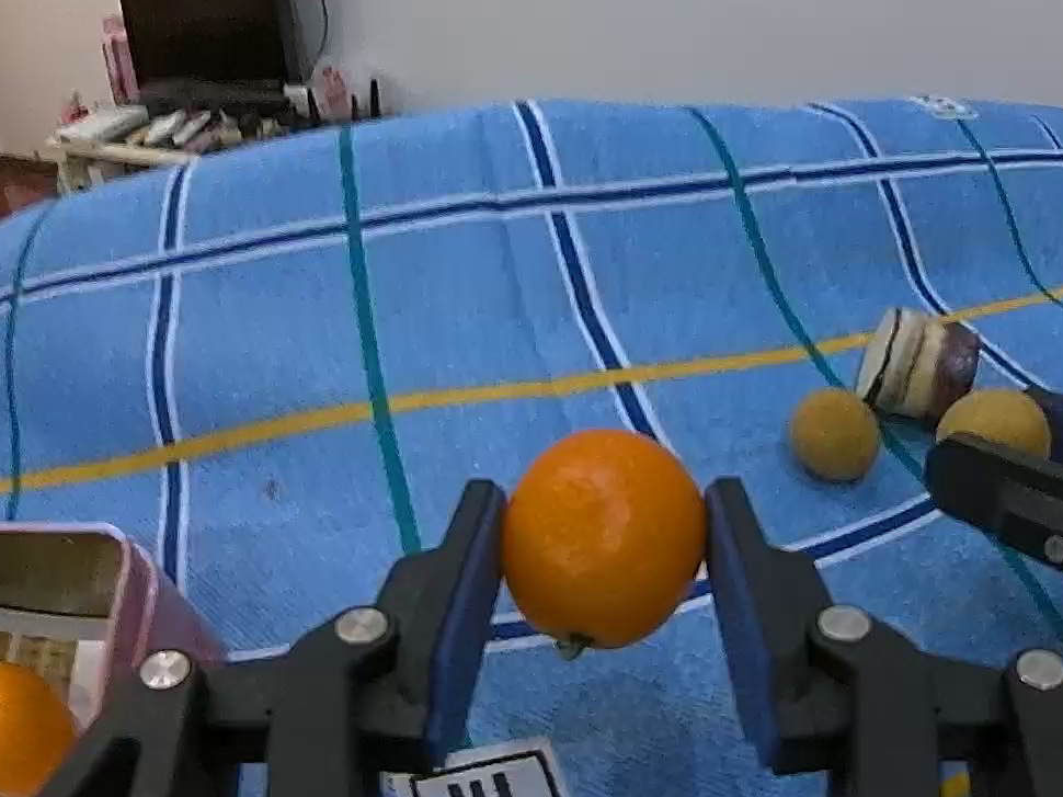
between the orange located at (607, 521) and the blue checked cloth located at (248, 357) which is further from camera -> The blue checked cloth is farther.
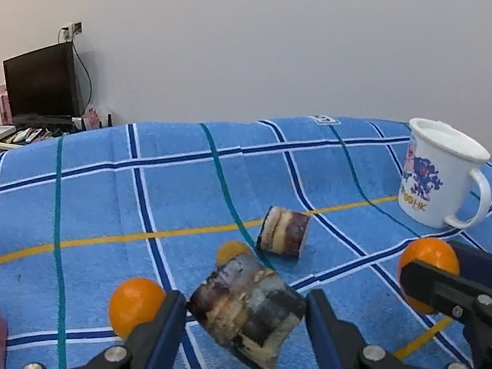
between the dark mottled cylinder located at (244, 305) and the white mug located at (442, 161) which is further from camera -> The white mug is farther.
